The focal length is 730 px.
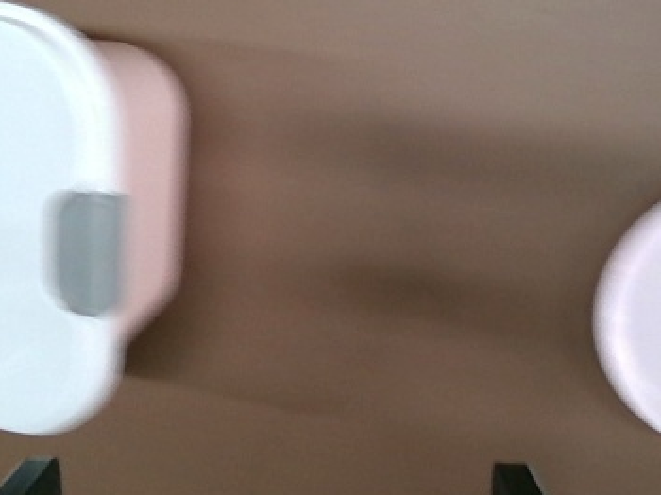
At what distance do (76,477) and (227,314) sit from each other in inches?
8.23

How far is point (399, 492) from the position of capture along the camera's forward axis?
544 millimetres

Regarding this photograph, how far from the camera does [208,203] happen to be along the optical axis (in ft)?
1.699

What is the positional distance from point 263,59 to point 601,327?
279 millimetres

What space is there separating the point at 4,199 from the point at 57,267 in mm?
44

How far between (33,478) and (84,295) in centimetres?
25.0

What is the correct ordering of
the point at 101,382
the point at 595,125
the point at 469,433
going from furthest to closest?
the point at 469,433 > the point at 595,125 > the point at 101,382

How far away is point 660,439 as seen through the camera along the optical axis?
0.487 meters

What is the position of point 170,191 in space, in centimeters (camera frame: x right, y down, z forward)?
(-10.9, -3.8, 49.8)

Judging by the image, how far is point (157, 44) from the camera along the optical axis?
0.495 m

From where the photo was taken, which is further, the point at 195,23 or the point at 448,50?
the point at 195,23

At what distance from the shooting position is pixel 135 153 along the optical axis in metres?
0.419

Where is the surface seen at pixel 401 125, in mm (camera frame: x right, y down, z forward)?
(46, -79, 471)

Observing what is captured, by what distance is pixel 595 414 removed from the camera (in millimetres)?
493

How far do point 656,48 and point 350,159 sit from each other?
198mm

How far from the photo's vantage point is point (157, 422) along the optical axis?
1.898 ft

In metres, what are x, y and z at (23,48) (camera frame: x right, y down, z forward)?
(-0.147, -0.095, 0.345)

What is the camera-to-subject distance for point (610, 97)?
0.437 metres

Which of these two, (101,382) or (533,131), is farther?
(533,131)

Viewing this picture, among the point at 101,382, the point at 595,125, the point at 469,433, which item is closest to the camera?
the point at 101,382

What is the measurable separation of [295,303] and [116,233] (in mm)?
177

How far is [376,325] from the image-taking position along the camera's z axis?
51.3 centimetres

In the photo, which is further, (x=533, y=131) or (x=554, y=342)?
(x=554, y=342)
